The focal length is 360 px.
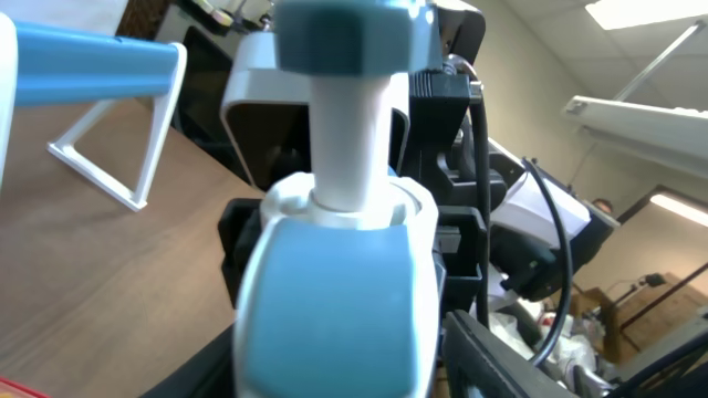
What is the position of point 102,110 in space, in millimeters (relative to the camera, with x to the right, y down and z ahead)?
(-391, -145, 568)

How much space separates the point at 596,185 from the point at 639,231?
698 millimetres

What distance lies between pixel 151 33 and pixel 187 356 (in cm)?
96.5

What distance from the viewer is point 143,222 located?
0.615 metres

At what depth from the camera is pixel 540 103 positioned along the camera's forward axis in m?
3.493

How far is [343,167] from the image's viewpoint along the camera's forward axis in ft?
0.220

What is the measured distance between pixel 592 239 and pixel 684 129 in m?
1.836

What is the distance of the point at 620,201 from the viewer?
12.010 feet

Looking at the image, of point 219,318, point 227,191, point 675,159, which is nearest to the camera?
point 219,318

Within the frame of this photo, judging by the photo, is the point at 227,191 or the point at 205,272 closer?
the point at 205,272

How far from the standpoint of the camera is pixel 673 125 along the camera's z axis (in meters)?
1.650

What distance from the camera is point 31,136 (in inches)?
23.17

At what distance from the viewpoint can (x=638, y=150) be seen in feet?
6.275

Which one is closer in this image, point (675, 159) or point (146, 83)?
point (146, 83)

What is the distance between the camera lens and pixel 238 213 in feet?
0.456

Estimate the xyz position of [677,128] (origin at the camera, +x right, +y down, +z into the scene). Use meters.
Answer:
(1.521, -0.330, 1.636)

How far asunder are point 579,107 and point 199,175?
232.3 centimetres

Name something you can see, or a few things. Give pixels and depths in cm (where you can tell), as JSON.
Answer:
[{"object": "stand", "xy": [94, 66], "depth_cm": 38.2}, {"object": "pipette", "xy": [333, 278]}]
